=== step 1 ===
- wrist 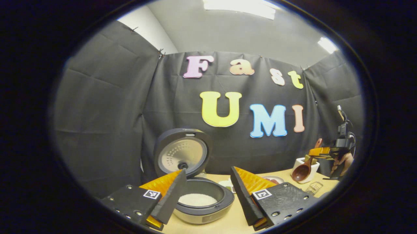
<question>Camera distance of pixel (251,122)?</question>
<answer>~817mm</answer>
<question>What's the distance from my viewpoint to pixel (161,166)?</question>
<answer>~332mm</answer>
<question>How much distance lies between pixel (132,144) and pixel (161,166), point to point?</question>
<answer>~571mm</answer>
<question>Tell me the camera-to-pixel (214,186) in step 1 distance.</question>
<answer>~357mm</answer>
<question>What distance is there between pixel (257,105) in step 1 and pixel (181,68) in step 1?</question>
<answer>~866mm</answer>
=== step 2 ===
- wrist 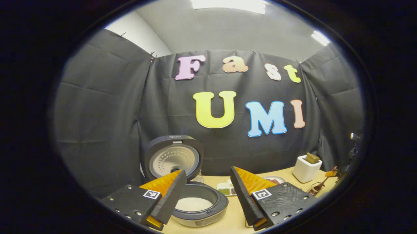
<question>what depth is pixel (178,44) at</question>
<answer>~2135mm</answer>
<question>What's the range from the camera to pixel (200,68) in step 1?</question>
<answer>~977mm</answer>
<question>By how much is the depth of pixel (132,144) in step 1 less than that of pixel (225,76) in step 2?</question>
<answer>207mm</answer>
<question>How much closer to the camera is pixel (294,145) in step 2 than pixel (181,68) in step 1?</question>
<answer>281mm</answer>
